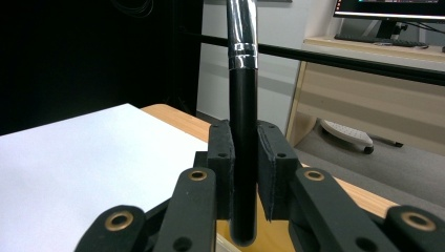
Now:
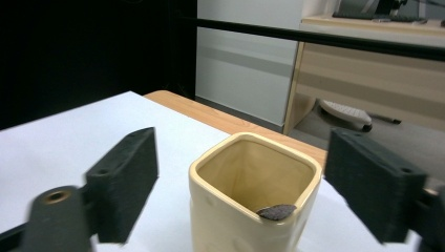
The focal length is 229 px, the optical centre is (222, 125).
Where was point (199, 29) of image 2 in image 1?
[203, 46]
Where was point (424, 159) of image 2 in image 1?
[428, 184]
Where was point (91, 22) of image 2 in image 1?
[96, 34]
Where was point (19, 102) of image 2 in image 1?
[17, 110]
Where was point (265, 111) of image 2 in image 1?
hidden
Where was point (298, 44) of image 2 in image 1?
[300, 64]
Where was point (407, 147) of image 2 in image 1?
[410, 171]
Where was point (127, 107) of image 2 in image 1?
[123, 120]
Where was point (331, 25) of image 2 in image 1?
[333, 46]
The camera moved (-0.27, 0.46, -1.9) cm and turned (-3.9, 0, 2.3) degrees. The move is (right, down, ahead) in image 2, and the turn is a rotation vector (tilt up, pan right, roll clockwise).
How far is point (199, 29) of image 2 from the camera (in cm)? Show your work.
In image 1: (203, 46)
Lens distortion: small
With the camera's turn undone = (203, 46) rotated by (3.9, 0, -2.3) degrees = (199, 29)
Disparity in x = 199 − 199 = 0 px, too small to triangulate
Depth ≈ 163.5 cm
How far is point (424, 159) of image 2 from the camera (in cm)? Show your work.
In image 1: (428, 184)
Lens distortion: small
With the camera's turn undone = (428, 184) rotated by (3.9, 0, -2.3) degrees = (427, 160)
Disparity in x = 427 − 424 = 3 px, too small to triangulate
Depth ≈ 134.9 cm
